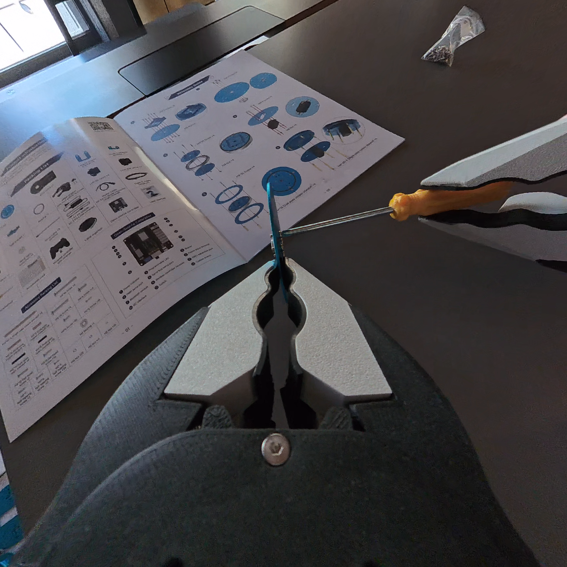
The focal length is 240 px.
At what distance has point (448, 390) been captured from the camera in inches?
6.10

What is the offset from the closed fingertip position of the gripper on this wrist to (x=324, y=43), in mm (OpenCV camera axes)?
(58, -328, 186)

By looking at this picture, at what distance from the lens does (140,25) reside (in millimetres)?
1370

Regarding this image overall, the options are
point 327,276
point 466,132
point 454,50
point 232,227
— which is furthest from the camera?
point 454,50

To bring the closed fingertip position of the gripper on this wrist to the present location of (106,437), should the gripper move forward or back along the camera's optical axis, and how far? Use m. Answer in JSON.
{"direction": "back", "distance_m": 0.097}

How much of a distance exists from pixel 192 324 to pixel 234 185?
7.58 inches

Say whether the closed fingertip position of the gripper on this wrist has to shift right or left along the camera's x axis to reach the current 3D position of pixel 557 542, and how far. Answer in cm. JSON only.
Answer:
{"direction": "right", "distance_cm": 14.2}

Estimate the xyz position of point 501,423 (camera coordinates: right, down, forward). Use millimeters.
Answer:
(133, 85, 145)

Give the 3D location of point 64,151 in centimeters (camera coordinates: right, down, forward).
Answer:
(-23.3, -14.1, 25.3)

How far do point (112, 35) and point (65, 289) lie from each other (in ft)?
10.292

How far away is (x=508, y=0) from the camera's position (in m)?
0.344

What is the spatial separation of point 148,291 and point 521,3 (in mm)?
619

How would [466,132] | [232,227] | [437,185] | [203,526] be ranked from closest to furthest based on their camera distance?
[203,526]
[437,185]
[232,227]
[466,132]

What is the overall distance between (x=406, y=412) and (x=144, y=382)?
71 millimetres

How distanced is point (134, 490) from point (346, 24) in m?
0.540

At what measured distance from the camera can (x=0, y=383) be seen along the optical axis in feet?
0.585

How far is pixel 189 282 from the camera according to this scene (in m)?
0.185

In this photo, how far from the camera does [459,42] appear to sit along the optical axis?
0.289 meters

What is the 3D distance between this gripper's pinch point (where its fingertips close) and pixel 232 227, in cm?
9.0

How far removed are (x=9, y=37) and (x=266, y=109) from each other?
3409 mm

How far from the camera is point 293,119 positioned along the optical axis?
277 millimetres

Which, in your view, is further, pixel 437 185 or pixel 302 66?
pixel 302 66

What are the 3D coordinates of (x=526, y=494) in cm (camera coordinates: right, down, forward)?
(13.4, 11.6, 13.1)

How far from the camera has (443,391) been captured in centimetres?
15.5

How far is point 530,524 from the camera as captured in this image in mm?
126

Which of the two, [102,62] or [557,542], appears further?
[102,62]

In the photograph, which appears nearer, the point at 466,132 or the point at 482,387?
the point at 482,387
